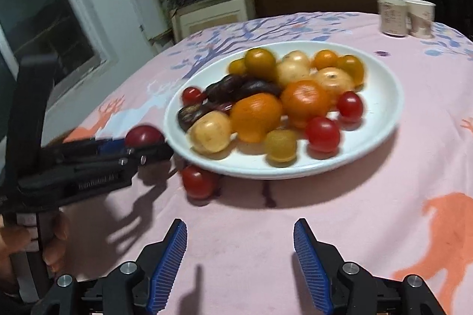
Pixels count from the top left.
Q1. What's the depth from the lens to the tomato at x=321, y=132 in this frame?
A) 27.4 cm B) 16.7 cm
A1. B

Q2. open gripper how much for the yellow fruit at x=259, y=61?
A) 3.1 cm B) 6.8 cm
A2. A

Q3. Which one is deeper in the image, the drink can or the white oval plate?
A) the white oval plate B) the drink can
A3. B

